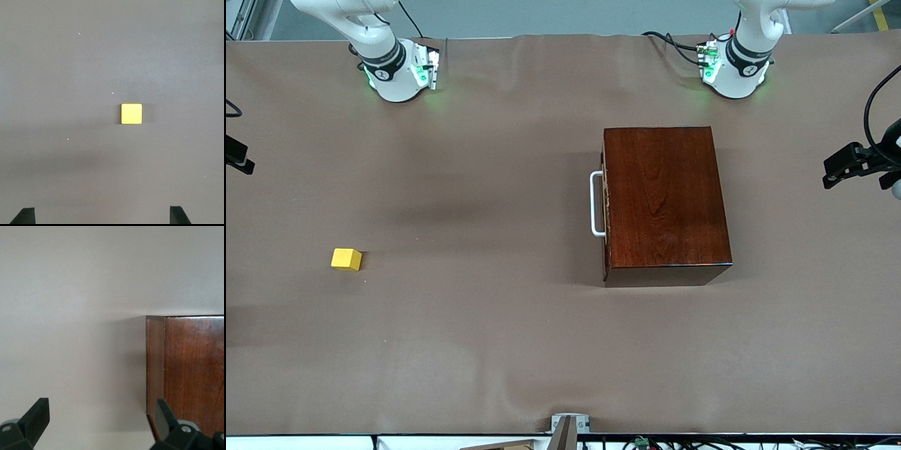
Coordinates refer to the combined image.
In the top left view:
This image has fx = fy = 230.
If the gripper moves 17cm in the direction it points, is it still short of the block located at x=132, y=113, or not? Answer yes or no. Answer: yes
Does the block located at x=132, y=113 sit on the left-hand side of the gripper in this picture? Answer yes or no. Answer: no
